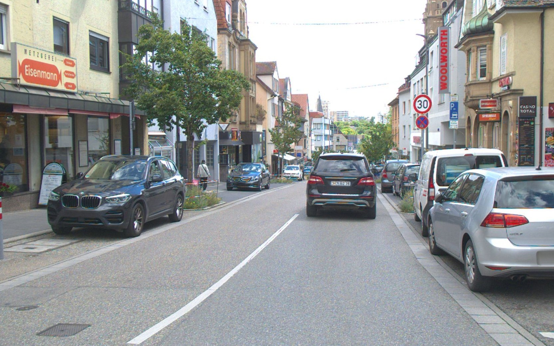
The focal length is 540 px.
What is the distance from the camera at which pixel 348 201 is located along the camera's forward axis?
13746 mm

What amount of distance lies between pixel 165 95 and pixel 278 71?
50.6 meters

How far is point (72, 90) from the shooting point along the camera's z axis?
1624 cm

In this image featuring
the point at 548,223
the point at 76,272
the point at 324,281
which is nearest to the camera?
the point at 548,223

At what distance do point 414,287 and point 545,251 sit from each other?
1.59m

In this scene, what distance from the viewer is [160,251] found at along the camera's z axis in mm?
9435

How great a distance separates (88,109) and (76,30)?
121 inches

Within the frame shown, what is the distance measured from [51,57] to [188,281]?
34.7ft

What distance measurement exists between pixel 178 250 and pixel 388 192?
1921 cm

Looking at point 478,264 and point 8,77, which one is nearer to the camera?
point 478,264

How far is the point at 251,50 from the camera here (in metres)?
44.7

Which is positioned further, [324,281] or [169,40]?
[169,40]

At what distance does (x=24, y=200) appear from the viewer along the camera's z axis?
1556 cm

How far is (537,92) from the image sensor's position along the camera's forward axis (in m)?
22.0

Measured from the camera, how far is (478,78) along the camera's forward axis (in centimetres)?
2579

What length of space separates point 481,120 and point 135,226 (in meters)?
17.5

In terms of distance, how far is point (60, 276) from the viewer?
7.54 metres

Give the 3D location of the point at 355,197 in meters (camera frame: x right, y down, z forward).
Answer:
(2.01, 0.60, 13.75)

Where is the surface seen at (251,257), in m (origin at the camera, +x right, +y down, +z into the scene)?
(-0.41, 1.31, 8.76)

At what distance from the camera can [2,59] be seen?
1459 centimetres

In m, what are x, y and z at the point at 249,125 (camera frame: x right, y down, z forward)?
(-2.28, -3.68, 44.02)

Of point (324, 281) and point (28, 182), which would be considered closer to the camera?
point (324, 281)

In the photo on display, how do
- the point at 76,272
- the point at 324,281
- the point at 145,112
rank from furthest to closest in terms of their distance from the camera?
the point at 145,112 → the point at 76,272 → the point at 324,281
